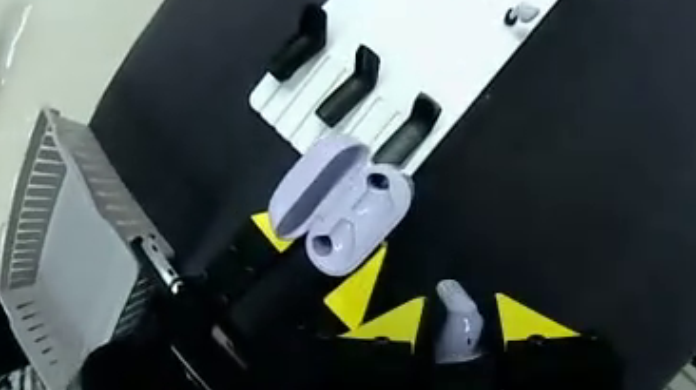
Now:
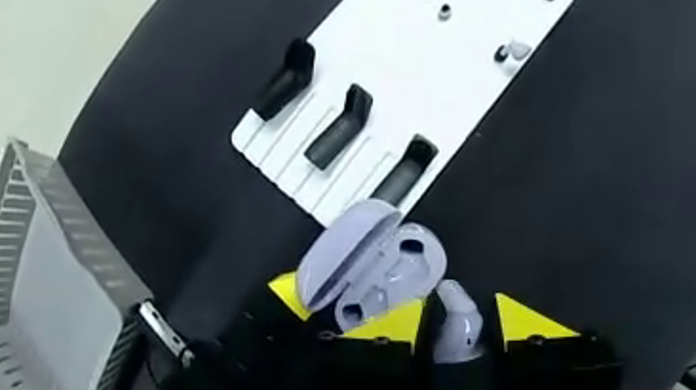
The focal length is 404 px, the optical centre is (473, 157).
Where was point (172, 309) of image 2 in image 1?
[187, 262]
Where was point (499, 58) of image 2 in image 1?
[508, 21]
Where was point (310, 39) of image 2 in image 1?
[324, 6]
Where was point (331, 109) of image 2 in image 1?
[344, 70]
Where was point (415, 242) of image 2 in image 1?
[381, 176]
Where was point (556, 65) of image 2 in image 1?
[568, 30]
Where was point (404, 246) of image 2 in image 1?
[370, 180]
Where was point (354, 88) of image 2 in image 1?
[362, 48]
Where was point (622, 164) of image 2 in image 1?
[634, 131]
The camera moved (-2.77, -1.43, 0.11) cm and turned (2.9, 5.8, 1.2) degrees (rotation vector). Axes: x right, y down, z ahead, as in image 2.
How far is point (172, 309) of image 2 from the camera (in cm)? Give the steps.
Match in image 1: (187, 262)
Lens distortion: too large to triangulate
Estimated depth ≈ 27.4 cm
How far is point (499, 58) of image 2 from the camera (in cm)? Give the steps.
Match in image 1: (508, 21)
Lens distortion: small
Without the rotation = (508, 21) rotated by (-2.9, -5.8, -1.2) degrees = (464, 44)
Disparity in x = 464 − 499 = -35 px
Pixels from centre = 464 − 473 = -9 px
Depth = (focal length × move right − pixels from centre × move ahead) ÷ disparity = (404 × (-2.77) − (-9) × 0.11) ÷ (-35) = (-1119.08 − (-0.99)) ÷ (-35) = -1118.09 ÷ (-35) = 31.9 cm
